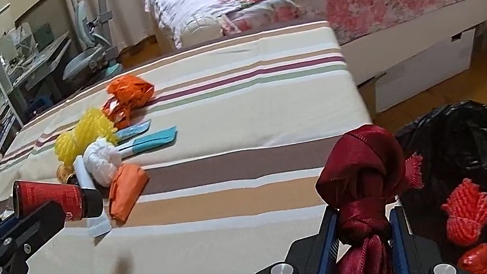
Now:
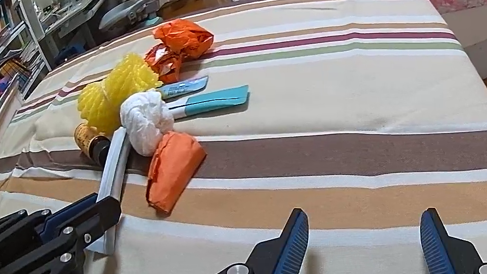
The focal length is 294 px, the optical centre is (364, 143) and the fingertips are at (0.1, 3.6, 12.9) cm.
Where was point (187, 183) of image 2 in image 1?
[137, 199]
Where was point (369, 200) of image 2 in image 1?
[250, 195]
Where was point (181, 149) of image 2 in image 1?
[131, 175]
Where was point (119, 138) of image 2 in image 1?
[85, 176]
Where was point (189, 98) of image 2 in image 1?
[135, 139]
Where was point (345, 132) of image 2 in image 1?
[242, 149]
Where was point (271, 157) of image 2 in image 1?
[193, 173]
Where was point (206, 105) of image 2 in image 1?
[147, 144]
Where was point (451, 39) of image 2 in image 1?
[338, 61]
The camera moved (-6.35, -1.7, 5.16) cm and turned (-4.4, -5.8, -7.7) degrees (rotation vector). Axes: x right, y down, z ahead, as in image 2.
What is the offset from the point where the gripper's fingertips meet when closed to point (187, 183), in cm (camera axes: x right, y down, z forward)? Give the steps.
Match in image 1: (137, 199)
Lens distortion: too large to triangulate
Estimated depth ≈ 15.4 cm
Right of the camera ≈ -10.8 cm
Down from the camera ≈ 2.5 cm
From the fingertips = (right, down, depth) - fingertips = (-10.8, 2.5, 15.4) - (0.1, 3.6, 12.9) = (-10.9, -1.1, 2.5) cm
Between the fingers? no
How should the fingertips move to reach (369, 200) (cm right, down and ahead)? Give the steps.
Match in image 1: (250, 195)
Lens distortion: too large to triangulate
Estimated depth ≈ 14.6 cm
Right of the camera = (x - centre x) × depth / focal length = (369 - 364) × 14.6 / 294 = 0.2 cm
Down from the camera = (y - centre y) × depth / focal length = (200 - 143) × 14.6 / 294 = 2.8 cm
From the fingertips = (right, down, depth) - fingertips = (0.2, 2.8, 14.6) - (0.1, 3.6, 12.9) = (0.1, -0.8, 1.7) cm
Between the fingers? no
